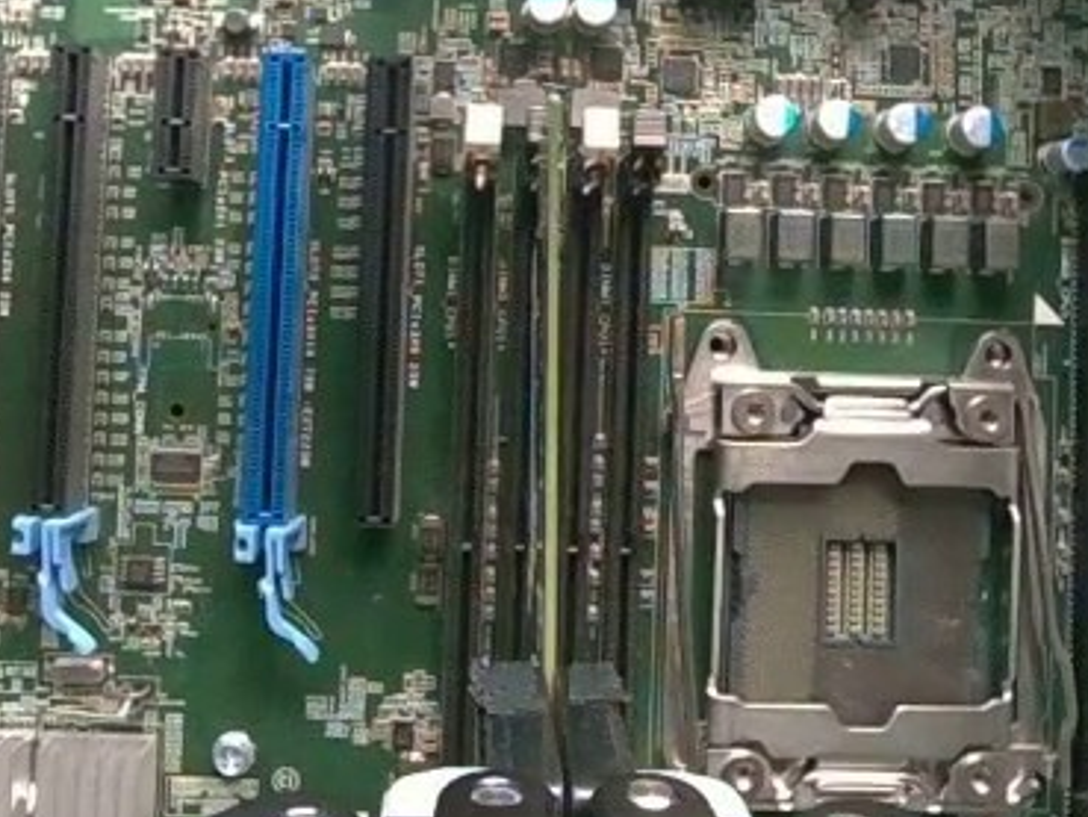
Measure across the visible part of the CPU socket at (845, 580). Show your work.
Real span ≈ 6.2 cm
Edge pixels: (713, 585), (1022, 575)
Span in the image = √((1022 - 713)² + (585 - 575)²) = 309 px
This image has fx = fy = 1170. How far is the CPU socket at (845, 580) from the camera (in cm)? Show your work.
Distance = focal length × real span / span in the image = 1170 × 6.2 / 309 = 23.5 cm
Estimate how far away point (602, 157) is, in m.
0.219
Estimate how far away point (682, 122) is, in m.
0.235
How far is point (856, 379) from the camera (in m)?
0.230
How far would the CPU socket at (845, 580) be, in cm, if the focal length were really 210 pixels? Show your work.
Distance = focal length × real span / span in the image = 210 × 6.2 / 309 = 4.2 cm
